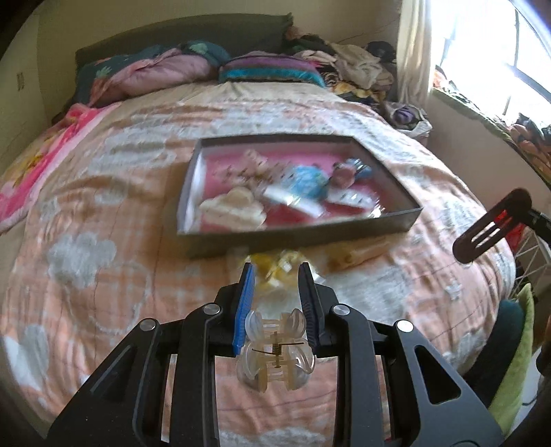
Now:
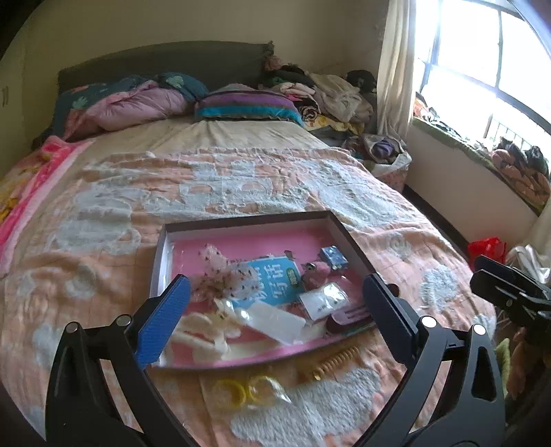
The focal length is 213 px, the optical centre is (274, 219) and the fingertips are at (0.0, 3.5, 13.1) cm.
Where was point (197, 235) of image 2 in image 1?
[231, 149]
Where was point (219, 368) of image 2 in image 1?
[252, 232]
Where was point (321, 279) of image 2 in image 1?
[347, 176]
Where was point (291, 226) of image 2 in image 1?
[318, 147]
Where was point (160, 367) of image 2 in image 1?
[191, 235]
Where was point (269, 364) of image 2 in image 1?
[301, 244]
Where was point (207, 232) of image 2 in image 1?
[240, 147]
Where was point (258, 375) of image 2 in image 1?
[289, 250]
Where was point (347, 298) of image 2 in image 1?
[371, 200]
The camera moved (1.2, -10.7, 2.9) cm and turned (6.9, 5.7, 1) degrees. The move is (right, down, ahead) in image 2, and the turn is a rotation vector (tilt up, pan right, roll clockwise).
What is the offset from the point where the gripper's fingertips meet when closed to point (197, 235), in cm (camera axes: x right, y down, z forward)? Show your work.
Same point in image 1: (231, 149)
Lens distortion: too large to triangulate
Depth by eye ~ 33.6 cm
Right of the camera ~ -12.8 cm
Down from the camera ~ 2.7 cm
From the fingertips = (right, down, depth) - fingertips = (-12.8, 2.7, 33.6) - (0.0, 3.5, 13.1) = (-12.8, -0.8, 20.5) cm
Between the fingers? no
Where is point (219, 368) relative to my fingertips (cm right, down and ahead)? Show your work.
Same point in image 1: (252, 232)
Lens distortion: too large to triangulate
Depth by eye ~ 16.1 cm
Right of the camera ~ -5.3 cm
Down from the camera ~ 14.3 cm
From the fingertips = (right, down, depth) - fingertips = (-5.3, 14.3, 16.1) - (0.0, 3.5, 13.1) = (-5.3, 10.8, 3.0) cm
Between the fingers? no
